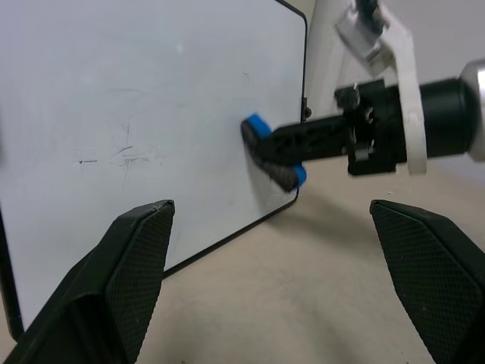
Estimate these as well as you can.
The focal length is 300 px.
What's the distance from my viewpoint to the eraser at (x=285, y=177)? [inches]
9in
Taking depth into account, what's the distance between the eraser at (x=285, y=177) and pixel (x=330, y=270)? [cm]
8cm
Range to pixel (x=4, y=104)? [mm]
114mm
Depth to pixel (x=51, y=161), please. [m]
0.13m
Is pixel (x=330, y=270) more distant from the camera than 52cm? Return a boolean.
false
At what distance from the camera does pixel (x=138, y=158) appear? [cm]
17cm
